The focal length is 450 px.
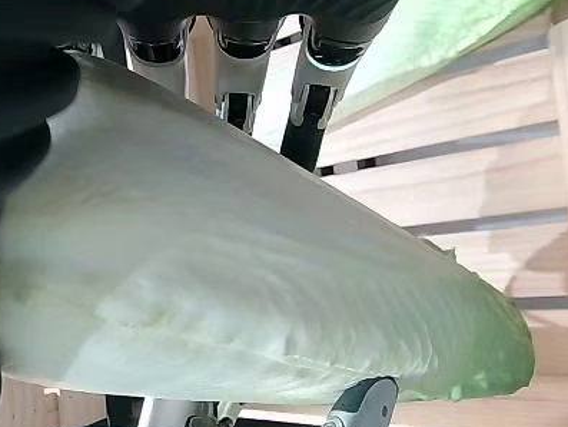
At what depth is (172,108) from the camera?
0.10 metres

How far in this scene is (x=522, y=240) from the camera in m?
0.48

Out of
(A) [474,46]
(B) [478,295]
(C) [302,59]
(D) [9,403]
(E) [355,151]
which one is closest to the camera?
(C) [302,59]

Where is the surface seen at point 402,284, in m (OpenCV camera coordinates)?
(0.038, 0.024, 0.157)

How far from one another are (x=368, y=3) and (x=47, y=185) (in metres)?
0.07

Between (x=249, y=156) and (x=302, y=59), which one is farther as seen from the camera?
(x=302, y=59)

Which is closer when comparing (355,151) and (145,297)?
(145,297)

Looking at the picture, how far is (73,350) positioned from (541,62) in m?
0.51

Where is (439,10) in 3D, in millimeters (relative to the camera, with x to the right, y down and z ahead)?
(125, -166, 435)

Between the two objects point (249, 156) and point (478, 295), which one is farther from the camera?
point (478, 295)

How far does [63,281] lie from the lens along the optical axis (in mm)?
79

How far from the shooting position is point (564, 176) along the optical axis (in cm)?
47.5

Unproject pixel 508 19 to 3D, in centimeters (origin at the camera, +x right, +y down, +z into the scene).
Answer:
(17.6, -15.3, 42.7)

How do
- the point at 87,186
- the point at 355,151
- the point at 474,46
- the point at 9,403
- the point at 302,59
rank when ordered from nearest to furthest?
the point at 87,186 < the point at 302,59 < the point at 9,403 < the point at 474,46 < the point at 355,151

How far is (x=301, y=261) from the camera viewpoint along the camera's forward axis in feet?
0.39

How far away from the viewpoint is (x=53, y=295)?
7.9 centimetres

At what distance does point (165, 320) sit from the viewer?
0.305 feet

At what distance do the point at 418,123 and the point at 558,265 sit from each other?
189 millimetres

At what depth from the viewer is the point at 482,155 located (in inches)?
19.55

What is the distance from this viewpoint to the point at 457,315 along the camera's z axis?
0.18 metres

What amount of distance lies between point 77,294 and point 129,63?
6.9cm

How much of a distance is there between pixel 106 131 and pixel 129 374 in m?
0.05

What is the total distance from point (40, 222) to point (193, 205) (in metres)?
0.03
